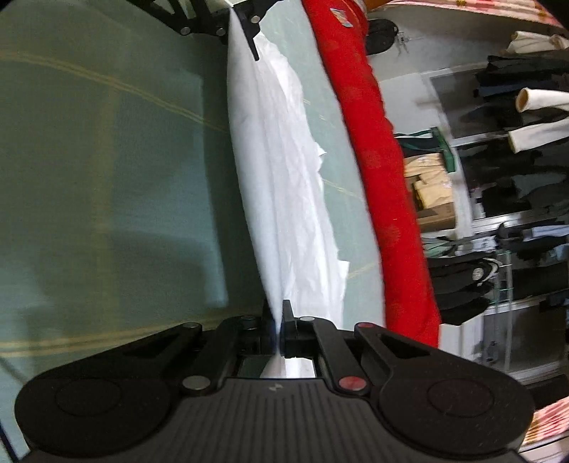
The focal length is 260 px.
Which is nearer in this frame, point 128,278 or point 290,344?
point 290,344

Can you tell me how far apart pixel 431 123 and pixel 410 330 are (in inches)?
79.04

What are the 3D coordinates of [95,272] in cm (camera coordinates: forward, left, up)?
(10.2, 8.5, -1.4)

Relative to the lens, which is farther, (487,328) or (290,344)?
(487,328)

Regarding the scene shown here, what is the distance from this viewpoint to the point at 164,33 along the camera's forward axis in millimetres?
150

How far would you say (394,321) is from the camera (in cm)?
60.5

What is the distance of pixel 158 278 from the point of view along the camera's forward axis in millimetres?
131

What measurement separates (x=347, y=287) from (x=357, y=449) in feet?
1.270

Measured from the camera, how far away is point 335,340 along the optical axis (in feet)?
0.261

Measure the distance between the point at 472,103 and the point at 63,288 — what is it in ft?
8.857

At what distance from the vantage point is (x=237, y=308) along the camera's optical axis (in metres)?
0.177

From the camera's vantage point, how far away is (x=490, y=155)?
1621 millimetres

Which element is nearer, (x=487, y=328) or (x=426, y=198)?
(x=426, y=198)

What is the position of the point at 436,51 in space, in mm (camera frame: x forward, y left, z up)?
(1470, -1341, 1620)

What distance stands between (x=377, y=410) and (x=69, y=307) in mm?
121

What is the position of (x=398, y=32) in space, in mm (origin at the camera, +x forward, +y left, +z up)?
(1312, -888, 1545)

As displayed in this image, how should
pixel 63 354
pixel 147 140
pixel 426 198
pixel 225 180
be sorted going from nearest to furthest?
pixel 63 354, pixel 147 140, pixel 225 180, pixel 426 198

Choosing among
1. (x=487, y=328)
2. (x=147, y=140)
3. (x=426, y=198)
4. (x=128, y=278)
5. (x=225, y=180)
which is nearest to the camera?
(x=128, y=278)

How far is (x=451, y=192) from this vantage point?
136.1 cm

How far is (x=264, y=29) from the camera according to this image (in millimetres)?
328

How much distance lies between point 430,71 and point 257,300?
8.765 ft

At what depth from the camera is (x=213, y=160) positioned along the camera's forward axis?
0.181m

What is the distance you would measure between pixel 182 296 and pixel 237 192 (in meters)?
0.092
